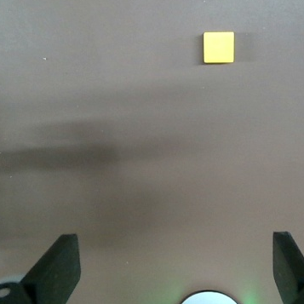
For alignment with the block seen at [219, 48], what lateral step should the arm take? 0.050 m to the right.
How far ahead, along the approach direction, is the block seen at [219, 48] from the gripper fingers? 0.401 m.
